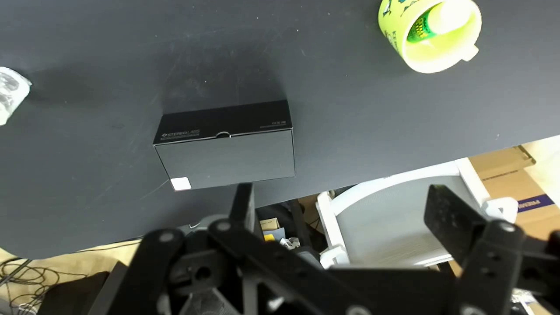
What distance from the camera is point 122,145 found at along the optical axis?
1.790 ft

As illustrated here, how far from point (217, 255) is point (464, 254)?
0.097 metres

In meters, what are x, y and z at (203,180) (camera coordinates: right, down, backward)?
(-0.125, 0.034, -0.511)

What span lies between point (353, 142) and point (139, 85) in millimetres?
369

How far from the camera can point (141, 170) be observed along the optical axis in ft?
1.929

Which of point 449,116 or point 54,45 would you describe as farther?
point 449,116

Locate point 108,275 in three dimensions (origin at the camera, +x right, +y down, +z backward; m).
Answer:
(-1.210, 0.812, -2.239)

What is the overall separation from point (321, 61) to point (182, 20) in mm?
199

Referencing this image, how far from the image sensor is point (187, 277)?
0.364 ft

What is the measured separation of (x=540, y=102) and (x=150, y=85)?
65.6 cm

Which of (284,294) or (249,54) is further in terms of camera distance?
(249,54)

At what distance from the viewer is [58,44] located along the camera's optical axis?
427 millimetres

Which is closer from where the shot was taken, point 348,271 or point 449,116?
point 348,271

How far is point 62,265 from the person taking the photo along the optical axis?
225.0 cm

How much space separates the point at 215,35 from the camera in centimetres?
43.7

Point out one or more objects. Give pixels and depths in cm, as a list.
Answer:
- glue stick [422, 28]: 37.4 cm
- grey-white chair [385, 218]: 107.7 cm

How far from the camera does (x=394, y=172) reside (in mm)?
656

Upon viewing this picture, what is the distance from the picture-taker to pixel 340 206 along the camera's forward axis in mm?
1145
